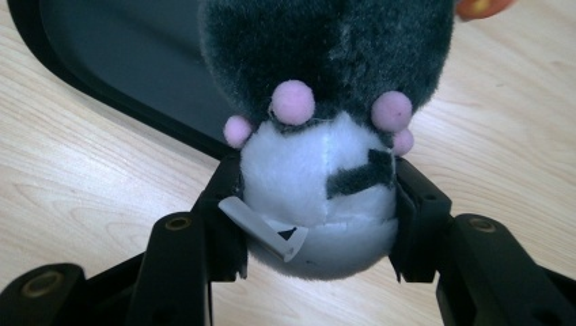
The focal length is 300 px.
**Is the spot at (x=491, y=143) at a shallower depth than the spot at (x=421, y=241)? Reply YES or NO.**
NO

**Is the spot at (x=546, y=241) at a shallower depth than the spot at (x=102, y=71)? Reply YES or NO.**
NO

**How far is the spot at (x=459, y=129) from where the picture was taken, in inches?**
9.9 inches

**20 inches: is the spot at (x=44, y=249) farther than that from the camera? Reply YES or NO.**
NO

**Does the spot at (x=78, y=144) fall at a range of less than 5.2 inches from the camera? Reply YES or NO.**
NO

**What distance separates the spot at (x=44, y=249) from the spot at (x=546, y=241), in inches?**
16.8 inches

